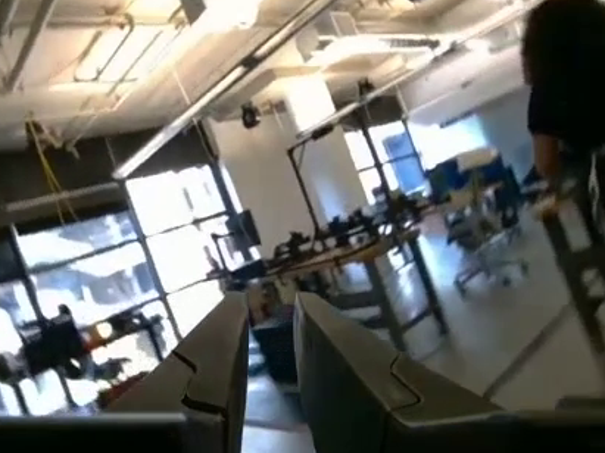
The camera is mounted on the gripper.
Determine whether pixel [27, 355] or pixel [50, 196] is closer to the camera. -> Pixel [27, 355]
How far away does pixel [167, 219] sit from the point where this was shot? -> Approx. 15.5 feet
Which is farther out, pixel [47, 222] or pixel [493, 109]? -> Pixel [493, 109]
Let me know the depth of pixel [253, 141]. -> Approx. 16.2 feet
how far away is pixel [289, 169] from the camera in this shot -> Approx. 16.2 feet
